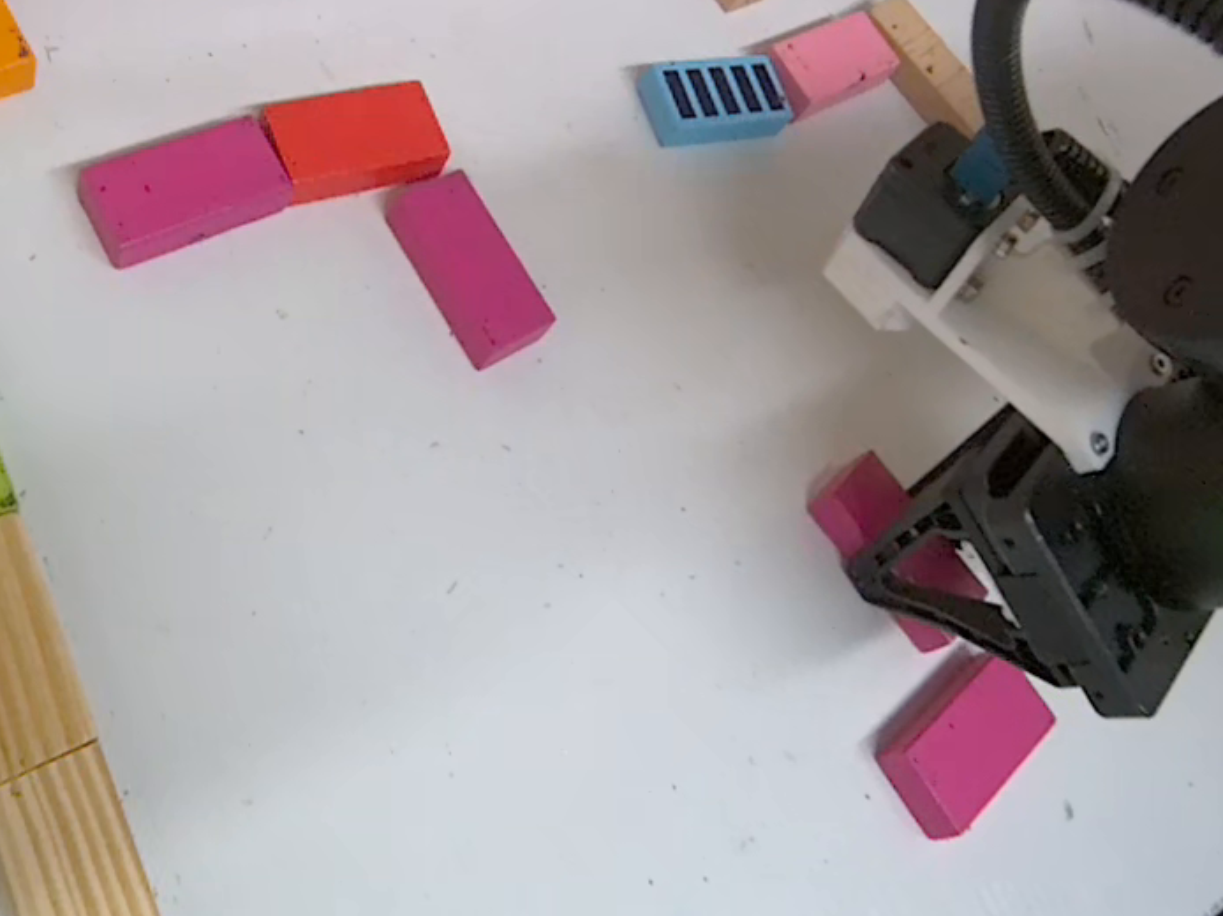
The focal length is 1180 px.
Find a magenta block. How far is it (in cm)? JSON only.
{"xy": [207, 180], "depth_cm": 36.5}
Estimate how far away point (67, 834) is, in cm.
27.8
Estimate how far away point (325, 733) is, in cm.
32.0
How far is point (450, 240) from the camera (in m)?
0.386
